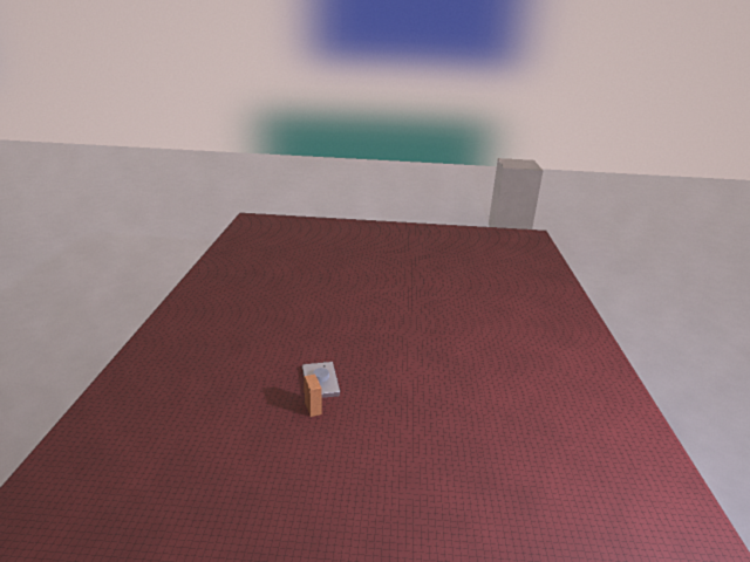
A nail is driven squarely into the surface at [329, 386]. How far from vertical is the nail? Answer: 3°
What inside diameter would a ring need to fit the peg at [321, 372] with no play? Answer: 26 mm
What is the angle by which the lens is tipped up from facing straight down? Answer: 63°
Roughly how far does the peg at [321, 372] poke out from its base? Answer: 9 mm
